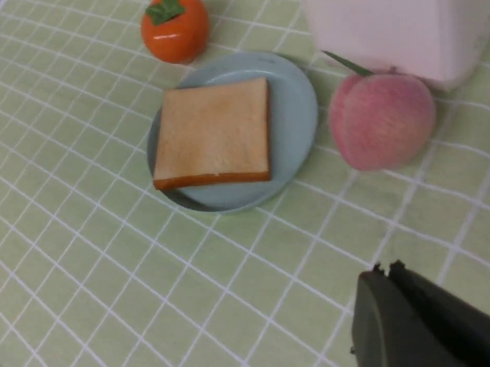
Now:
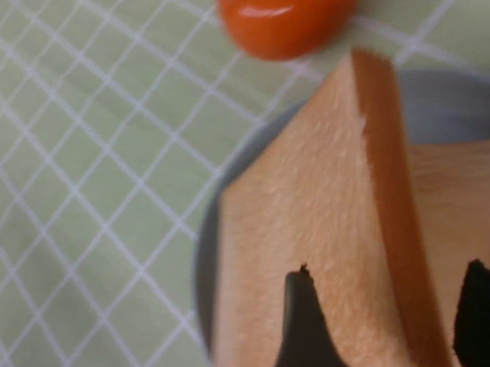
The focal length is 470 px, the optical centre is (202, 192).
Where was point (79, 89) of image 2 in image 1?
[65, 98]
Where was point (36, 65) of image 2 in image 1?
[33, 91]
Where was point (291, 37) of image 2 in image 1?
[181, 46]
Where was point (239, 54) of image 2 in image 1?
[159, 66]
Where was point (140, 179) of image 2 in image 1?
[107, 135]
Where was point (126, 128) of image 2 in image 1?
[97, 112]
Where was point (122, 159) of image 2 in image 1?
[96, 128]
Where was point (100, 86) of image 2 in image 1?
[79, 95]
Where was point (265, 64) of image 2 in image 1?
[173, 68]
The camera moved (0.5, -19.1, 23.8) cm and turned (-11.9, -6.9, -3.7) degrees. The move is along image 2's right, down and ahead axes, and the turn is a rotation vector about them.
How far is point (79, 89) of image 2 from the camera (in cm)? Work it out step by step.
Match in image 1: (65, 98)
Lens distortion: small
Without the rotation = (65, 98) rotated by (11.9, 6.9, 3.7) degrees = (127, -13)
Disparity in y = -13 - 89 = -102 px
Pixels from centre = -13 - 192 = -205 px
Depth = (focal length × move down - pixels from centre × move ahead) / disparity = (470 × (-19.1) - (-205) × 23.8) / (-102) = (-8977 - (-4879)) / (-102) = -4098 / (-102) = 40.2 cm
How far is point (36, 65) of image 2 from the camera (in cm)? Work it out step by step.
Match in image 1: (33, 91)
Lens distortion: small
Without the rotation = (33, 91) rotated by (11.9, 6.9, 3.7) degrees = (95, -21)
Disparity in y = -21 - 65 = -86 px
Pixels from centre = -21 - 192 = -213 px
Depth = (focal length × move down - pixels from centre × move ahead) / disparity = (470 × (-19.1) - (-213) × 23.8) / (-86) = (-8977 - (-5069.4)) / (-86) = -3907.6 / (-86) = 45.4 cm
